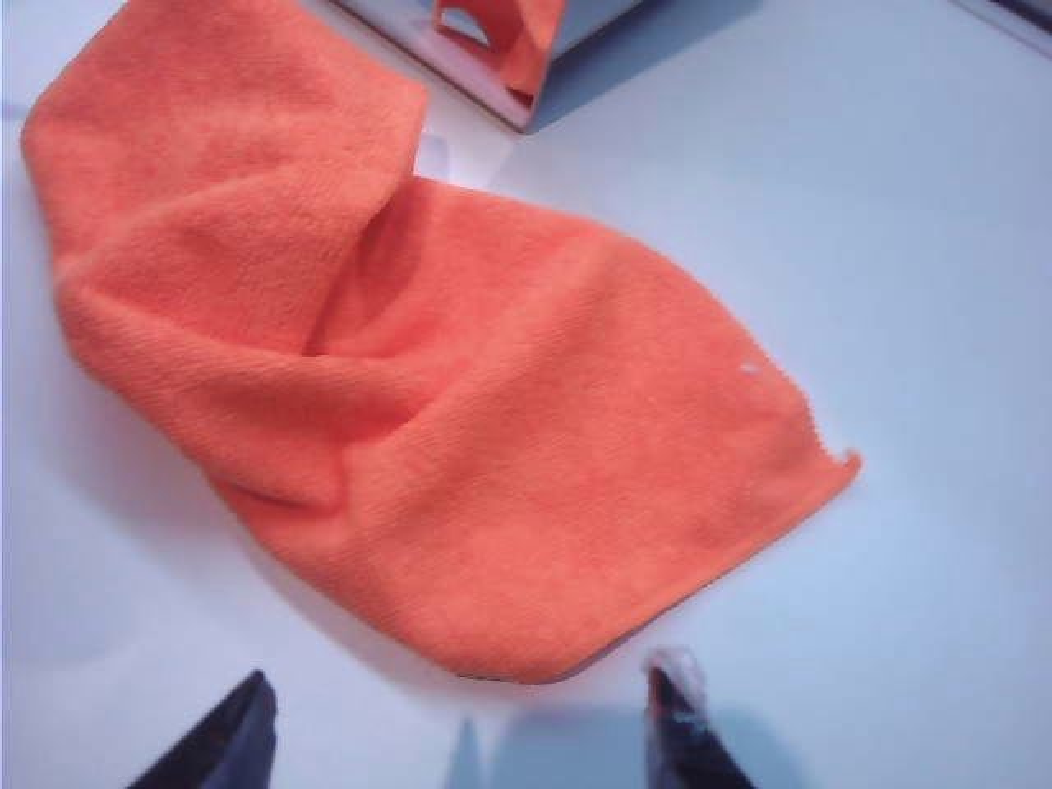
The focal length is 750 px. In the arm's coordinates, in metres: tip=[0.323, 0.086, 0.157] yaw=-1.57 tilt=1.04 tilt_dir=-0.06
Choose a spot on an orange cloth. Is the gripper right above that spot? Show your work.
Orange cloth: at (472, 410)
Going straight down, the gripper lands at: (456, 738)
Error right in the image ≈ -0.002 m
Error up in the image ≈ 0.084 m
Image right, in the arm's axes = (cos(yaw), sin(yaw)) = (cos(-1.57), sin(-1.57)) = (0.001, -1.000)
Image up, in the arm's axes = (-sin(yaw), cos(yaw)) = (1.000, 0.001)
Move = error right × image right + error up × image up = -0.002 × (0.001, -1.000) + 0.084 × (1.000, 0.001) = (0.084, 0.002) m
New position = tip + move = (0.323, 0.086) + (0.084, 0.002) = (0.407, 0.088) m
Distance to move = √(0.084² + 0.002²) = 0.084 m
Lined up (within 0.02 m)? 0.084 ≥ 0.02, so no
